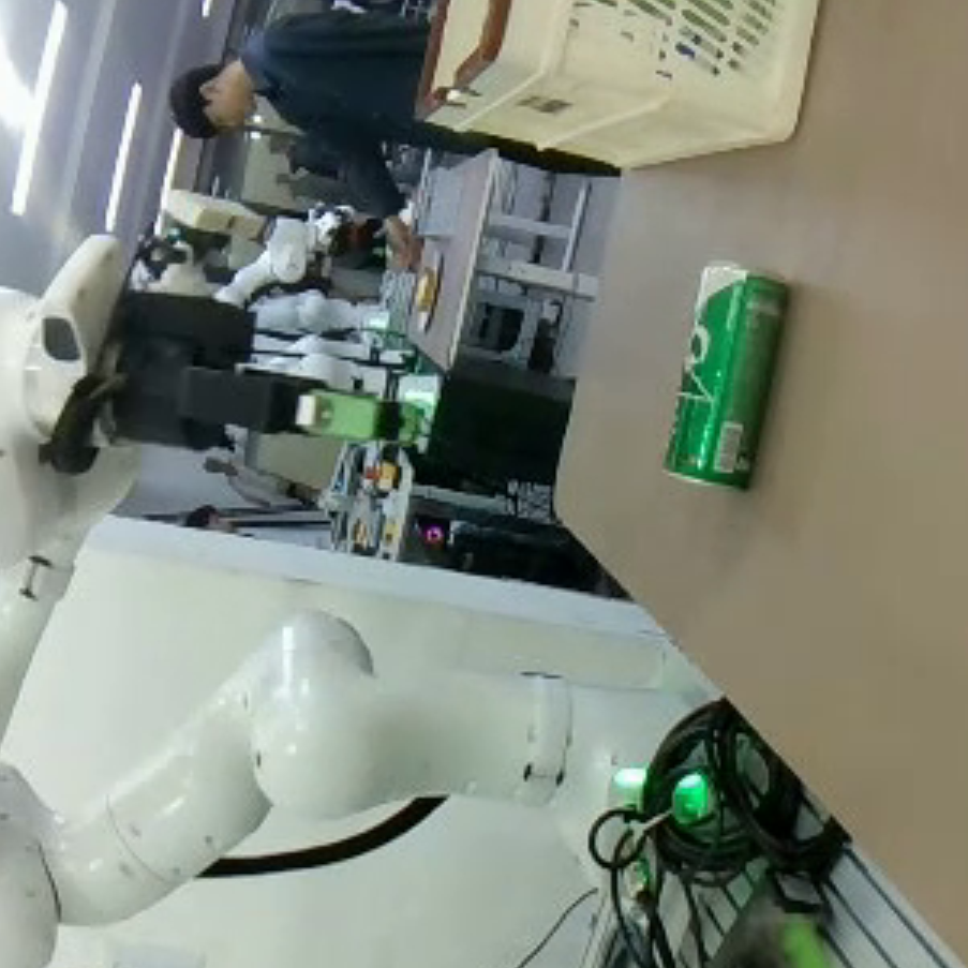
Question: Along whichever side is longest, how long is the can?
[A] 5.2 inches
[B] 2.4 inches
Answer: A

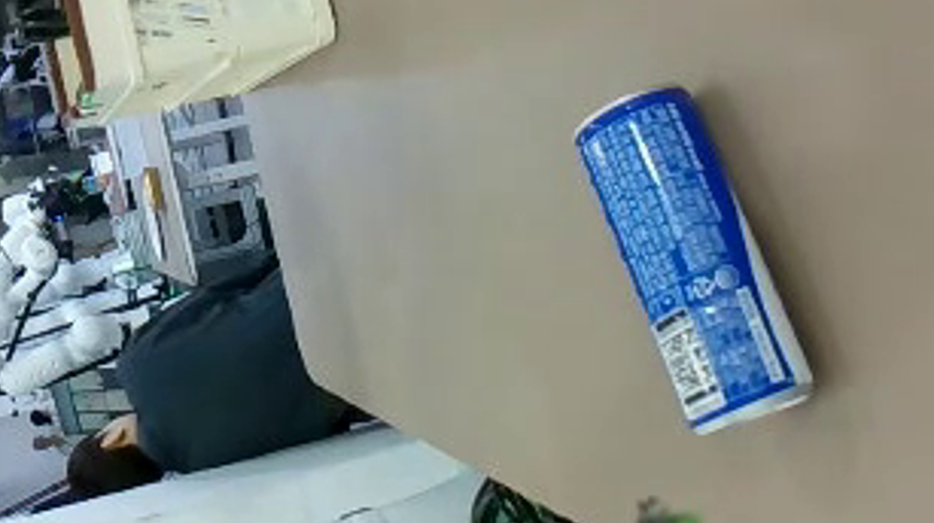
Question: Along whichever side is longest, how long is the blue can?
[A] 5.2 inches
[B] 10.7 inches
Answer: A

